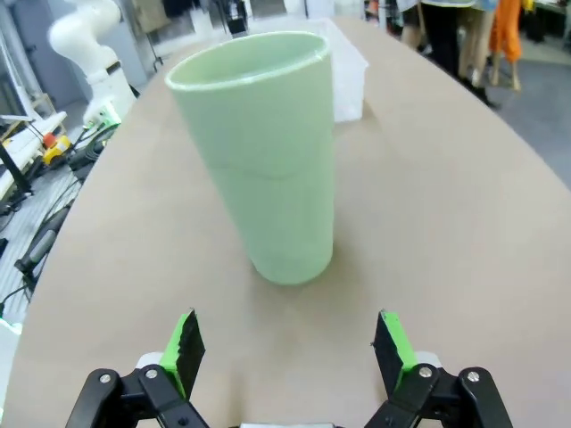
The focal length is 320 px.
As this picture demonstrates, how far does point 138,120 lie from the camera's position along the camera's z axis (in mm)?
523

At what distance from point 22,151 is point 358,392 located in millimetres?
1247

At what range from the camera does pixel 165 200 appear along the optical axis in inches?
13.45

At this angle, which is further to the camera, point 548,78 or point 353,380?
point 548,78

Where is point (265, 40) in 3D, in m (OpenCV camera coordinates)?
(-0.013, -0.113, 0.175)

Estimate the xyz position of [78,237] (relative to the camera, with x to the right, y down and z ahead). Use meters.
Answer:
(-0.244, 0.014, 0.325)

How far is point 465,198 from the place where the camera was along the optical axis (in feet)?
0.90

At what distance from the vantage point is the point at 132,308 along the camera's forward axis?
0.25m

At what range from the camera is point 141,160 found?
416 mm

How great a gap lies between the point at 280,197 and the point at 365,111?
0.957 feet

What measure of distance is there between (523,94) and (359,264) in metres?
2.99

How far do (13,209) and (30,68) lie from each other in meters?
4.40

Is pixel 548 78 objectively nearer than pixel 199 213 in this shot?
No

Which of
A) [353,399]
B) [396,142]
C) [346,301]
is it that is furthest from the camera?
[396,142]

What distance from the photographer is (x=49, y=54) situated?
10.832 ft

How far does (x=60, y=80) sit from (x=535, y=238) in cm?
543.3

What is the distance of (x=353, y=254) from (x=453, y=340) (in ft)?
0.34

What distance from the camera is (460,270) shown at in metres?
0.22

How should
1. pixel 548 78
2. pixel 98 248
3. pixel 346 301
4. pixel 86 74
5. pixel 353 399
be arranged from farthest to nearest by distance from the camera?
pixel 548 78, pixel 86 74, pixel 98 248, pixel 346 301, pixel 353 399

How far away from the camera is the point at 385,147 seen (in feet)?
1.12

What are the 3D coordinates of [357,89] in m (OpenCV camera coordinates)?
(0.083, -0.160, 0.352)

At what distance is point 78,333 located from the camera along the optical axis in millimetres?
236

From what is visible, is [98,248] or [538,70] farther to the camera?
[538,70]
